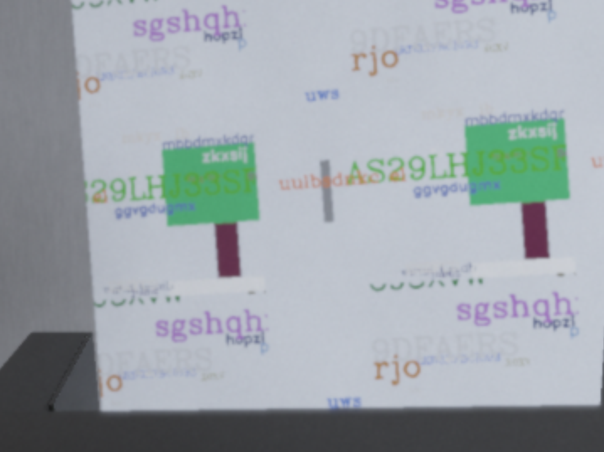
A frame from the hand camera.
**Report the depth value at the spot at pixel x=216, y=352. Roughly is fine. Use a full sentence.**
In this image, the depth of the spot at pixel x=216, y=352 is roughly 36 centimetres.

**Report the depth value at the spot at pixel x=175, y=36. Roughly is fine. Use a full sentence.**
In this image, the depth of the spot at pixel x=175, y=36 is roughly 36 centimetres.

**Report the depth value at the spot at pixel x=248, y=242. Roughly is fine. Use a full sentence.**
In this image, the depth of the spot at pixel x=248, y=242 is roughly 36 centimetres.

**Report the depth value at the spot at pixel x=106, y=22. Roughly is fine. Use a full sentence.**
In this image, the depth of the spot at pixel x=106, y=22 is roughly 36 centimetres.

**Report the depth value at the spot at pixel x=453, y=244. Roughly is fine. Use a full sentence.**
In this image, the depth of the spot at pixel x=453, y=244 is roughly 34 centimetres.

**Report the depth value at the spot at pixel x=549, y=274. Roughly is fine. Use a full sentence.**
In this image, the depth of the spot at pixel x=549, y=274 is roughly 34 centimetres.

